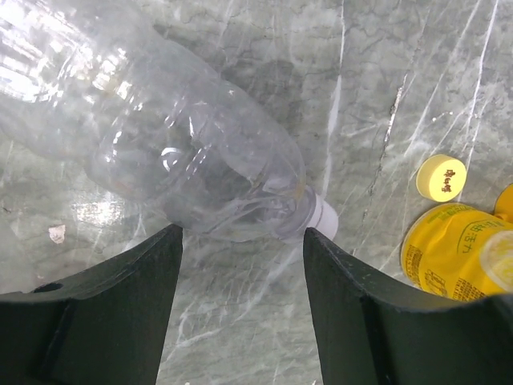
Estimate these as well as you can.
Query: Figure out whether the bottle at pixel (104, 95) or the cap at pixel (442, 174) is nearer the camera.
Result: the bottle
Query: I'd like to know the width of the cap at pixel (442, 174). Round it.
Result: 0.03 m
